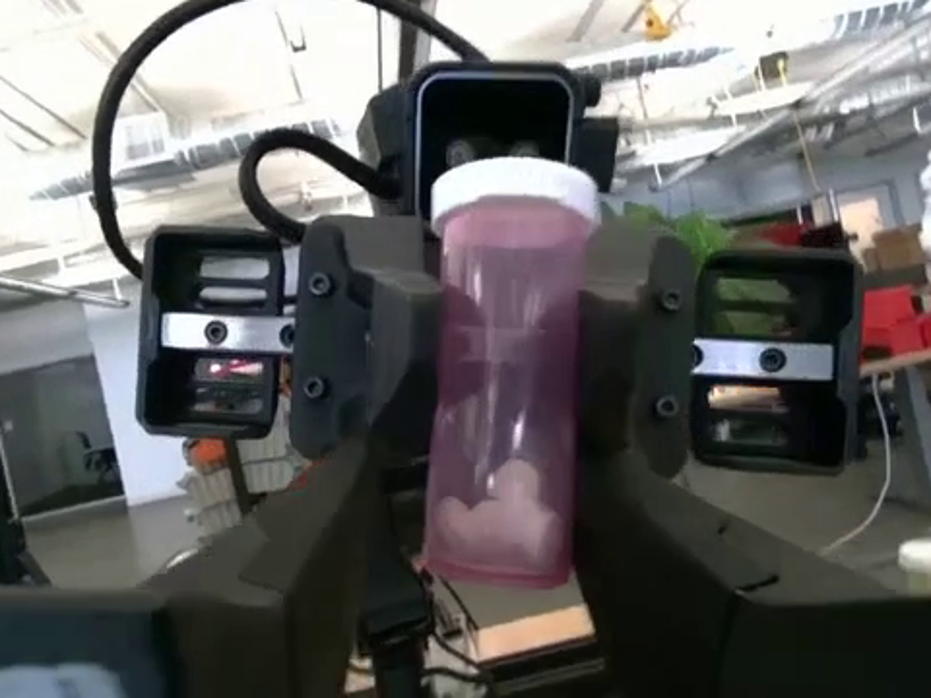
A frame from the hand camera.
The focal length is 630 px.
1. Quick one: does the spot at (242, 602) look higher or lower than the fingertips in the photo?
Lower.
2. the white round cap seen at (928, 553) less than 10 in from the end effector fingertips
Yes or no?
No.
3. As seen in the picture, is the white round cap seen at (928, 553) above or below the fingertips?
Below.
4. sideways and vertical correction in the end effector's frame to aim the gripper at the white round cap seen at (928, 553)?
Right by 10.6 in; down by 6.3 in.
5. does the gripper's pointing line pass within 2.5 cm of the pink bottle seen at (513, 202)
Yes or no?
No.
